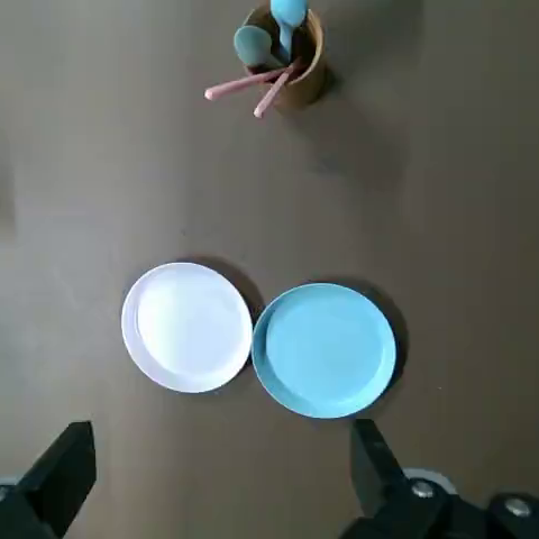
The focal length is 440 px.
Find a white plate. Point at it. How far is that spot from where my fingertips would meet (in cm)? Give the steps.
Where the fingertips would meet: at (225, 423), depth ≈ 15.6 cm
White plate: at (186, 326), depth ≈ 60.3 cm
Ahead = object depth − fingertip depth = 60.3 − 15.6 = 44.7 cm
Right of the fingertips ≈ -7.8 cm
Down from the fingertips ≈ 2.1 cm
Straight-line distance = √(ahead² + right² + down²) = √(44.7² + (-7.8)² + 2.1²) = 45.4 cm
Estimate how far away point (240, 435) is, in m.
0.624
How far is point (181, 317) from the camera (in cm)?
60.1
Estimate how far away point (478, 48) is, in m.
0.478
